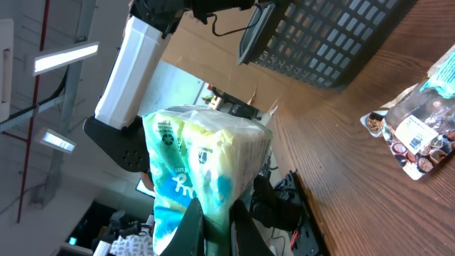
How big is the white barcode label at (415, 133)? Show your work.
Real span ≈ 4.7 cm
Edge pixels: (403, 121), (426, 144)
Span in the image = sqrt((426 - 403)^2 + (144 - 121)^2) = 33 px
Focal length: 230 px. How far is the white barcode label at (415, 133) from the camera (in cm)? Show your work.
Depth = focal length * real span / span in the image = 230 * 4.7 / 33 = 32.8 cm
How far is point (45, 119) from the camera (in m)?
3.679
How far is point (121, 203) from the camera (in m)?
4.857
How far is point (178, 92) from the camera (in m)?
4.020
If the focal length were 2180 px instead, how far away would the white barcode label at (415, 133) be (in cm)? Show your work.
Depth = focal length * real span / span in the image = 2180 * 4.7 / 33 = 310.5 cm
